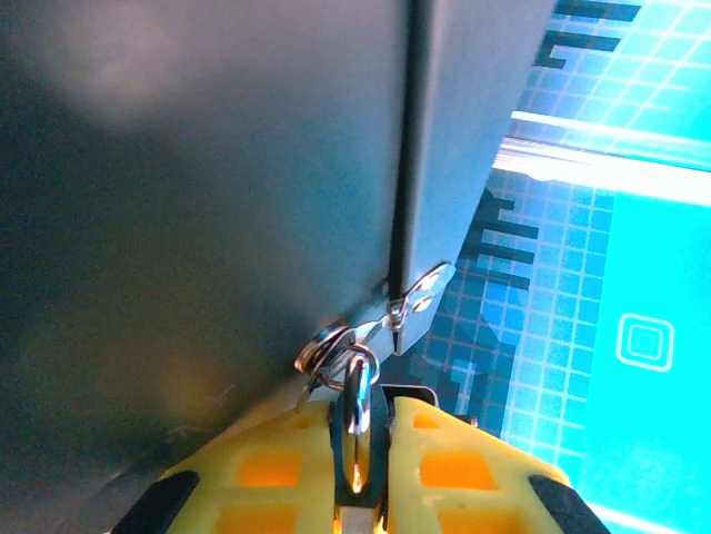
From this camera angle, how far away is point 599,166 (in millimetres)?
683

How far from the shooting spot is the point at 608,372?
631 millimetres

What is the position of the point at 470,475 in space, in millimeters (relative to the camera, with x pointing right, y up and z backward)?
(18, -32, -67)

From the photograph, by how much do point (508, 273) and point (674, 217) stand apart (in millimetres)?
279

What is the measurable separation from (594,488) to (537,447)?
89 mm

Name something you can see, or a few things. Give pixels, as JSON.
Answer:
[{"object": "dark grey box", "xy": [199, 201]}]

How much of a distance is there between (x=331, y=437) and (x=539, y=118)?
2.259 feet

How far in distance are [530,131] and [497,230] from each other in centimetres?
16.4

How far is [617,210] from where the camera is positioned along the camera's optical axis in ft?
2.277

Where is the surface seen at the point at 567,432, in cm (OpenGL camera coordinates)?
(30.4, -23.8, -61.6)

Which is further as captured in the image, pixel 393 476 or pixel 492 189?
pixel 492 189

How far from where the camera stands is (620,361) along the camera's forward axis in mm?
633

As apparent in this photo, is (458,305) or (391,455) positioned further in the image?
(458,305)

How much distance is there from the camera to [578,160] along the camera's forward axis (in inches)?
27.28

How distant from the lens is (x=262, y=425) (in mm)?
77

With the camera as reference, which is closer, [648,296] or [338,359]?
[338,359]

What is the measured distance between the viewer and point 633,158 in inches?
26.28

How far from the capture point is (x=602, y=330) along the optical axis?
648 mm
